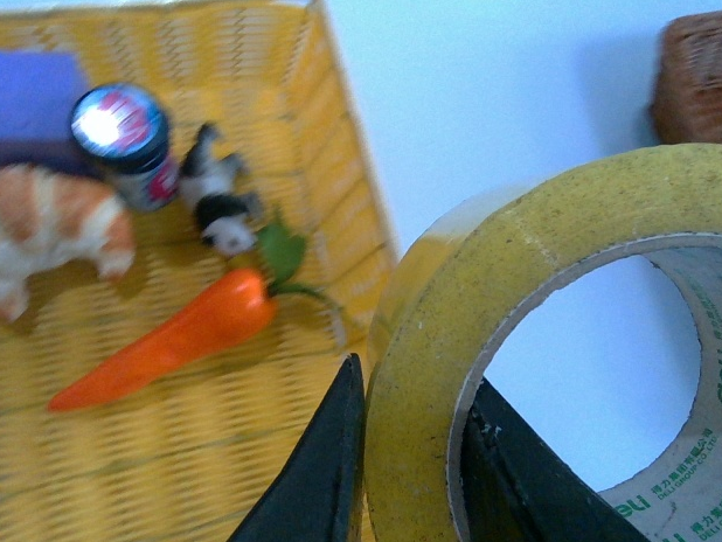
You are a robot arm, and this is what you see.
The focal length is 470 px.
I want to know how far pixel (287, 215) is from the camera. Report lengths in m. Round it. Just the number.
0.33
If I'm looking through this camera, how far away is pixel (58, 127)? Report lengths in m. Round it. Just the number.
0.25
What's the range from the camera to pixel (71, 340)? Report lengths in m. Round it. Just the number.
0.28
Say whether pixel (28, 148) is located less than 0.1 m from the camera that shot this.
no
